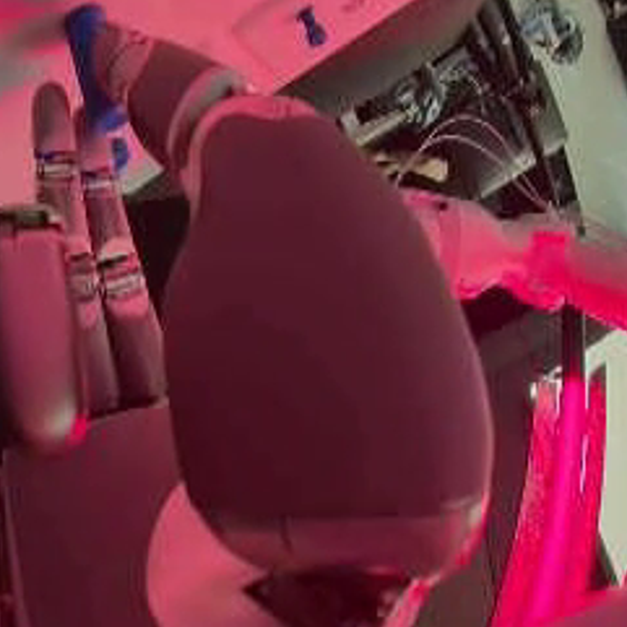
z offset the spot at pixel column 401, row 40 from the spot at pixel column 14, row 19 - 34 cm.
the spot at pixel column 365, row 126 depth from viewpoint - 163 cm.
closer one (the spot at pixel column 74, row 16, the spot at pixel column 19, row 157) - The spot at pixel column 74, row 16.
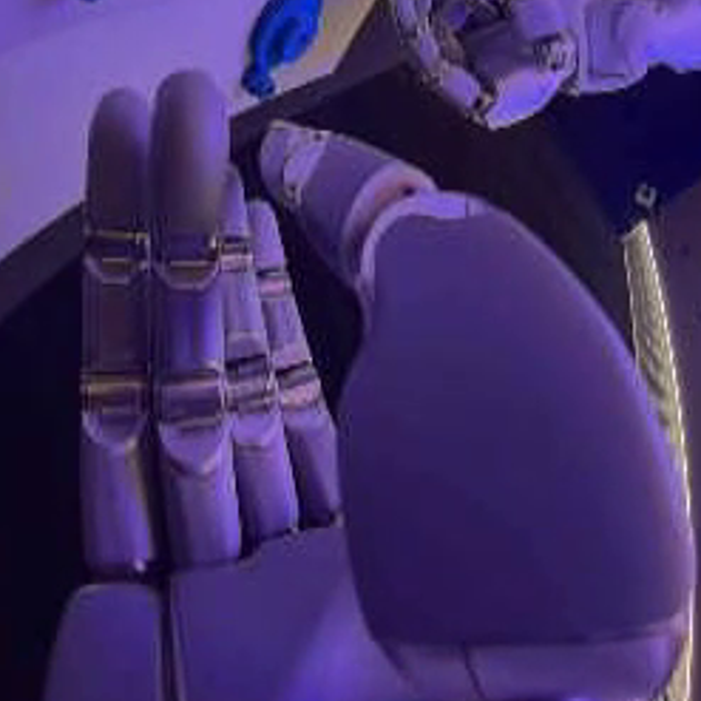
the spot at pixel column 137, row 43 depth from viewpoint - 14 cm.
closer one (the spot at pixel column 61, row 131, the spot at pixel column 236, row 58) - The spot at pixel column 61, row 131.
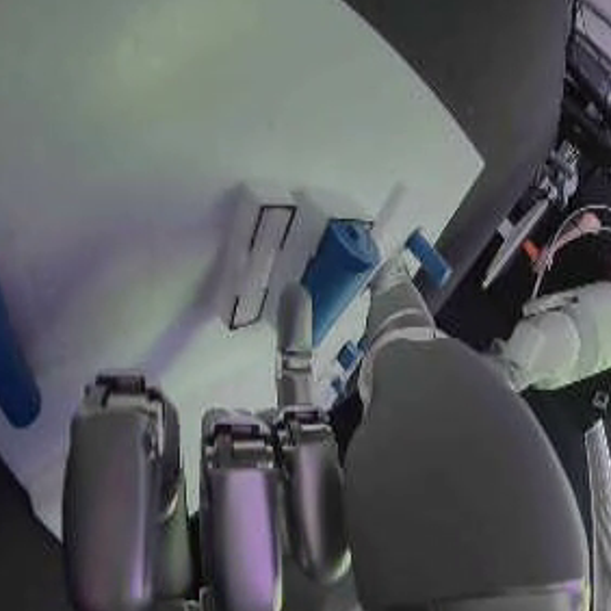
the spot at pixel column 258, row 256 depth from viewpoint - 12 cm.
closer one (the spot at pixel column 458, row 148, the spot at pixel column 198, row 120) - The spot at pixel column 198, row 120.
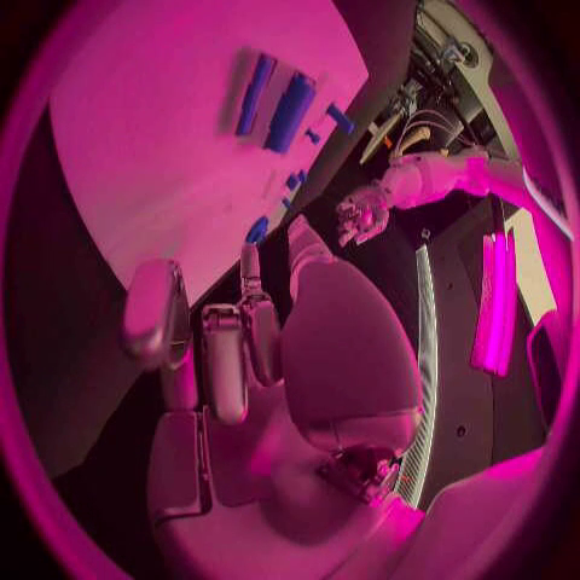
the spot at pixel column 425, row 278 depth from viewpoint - 209 cm.
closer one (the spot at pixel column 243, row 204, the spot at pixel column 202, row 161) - The spot at pixel column 202, row 161.
